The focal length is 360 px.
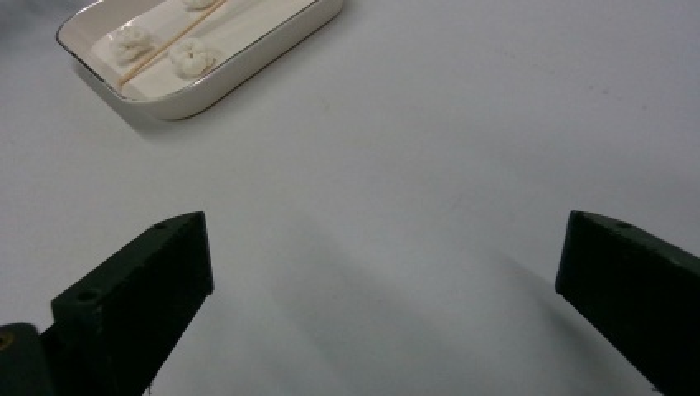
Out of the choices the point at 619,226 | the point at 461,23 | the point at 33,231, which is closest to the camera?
the point at 619,226

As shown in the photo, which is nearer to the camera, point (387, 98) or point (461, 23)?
point (387, 98)

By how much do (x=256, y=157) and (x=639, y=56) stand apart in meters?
0.173

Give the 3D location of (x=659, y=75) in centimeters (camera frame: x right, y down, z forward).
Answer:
(12.8, -5.1, 14.7)

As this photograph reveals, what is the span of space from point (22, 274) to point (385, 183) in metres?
0.147

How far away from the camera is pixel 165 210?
0.483 feet

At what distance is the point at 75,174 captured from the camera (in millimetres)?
171

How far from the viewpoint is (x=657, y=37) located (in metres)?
0.161

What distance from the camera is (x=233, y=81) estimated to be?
183 millimetres

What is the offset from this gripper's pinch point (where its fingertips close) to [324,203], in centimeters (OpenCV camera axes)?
(-1.8, -0.4, 2.4)

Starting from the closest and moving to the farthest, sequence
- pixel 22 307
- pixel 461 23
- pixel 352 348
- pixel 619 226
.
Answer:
pixel 619 226
pixel 352 348
pixel 22 307
pixel 461 23

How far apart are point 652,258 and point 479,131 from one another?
9.0cm

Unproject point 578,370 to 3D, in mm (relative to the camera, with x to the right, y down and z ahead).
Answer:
(59, 45, 92)

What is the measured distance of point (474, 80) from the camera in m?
0.163

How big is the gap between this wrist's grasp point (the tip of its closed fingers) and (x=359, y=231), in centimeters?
1.6

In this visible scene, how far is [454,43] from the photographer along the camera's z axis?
18.2 centimetres

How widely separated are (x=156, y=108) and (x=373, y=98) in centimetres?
10.3

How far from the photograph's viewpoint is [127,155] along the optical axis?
0.172 metres

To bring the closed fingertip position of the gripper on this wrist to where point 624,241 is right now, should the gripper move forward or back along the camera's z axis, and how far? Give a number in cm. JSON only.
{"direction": "back", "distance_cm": 4.4}

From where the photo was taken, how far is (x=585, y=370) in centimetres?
9.2

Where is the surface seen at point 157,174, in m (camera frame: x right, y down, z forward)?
(-0.086, -0.011, 0.161)

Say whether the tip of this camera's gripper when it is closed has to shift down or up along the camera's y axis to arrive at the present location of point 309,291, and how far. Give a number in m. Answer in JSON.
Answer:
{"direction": "down", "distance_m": 0.024}

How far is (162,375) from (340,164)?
9.4cm

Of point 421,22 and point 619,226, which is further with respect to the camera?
point 421,22

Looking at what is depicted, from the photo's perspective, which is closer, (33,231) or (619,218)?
(619,218)

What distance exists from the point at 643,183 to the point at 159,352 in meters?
0.149

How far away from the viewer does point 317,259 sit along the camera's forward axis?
12.3 cm
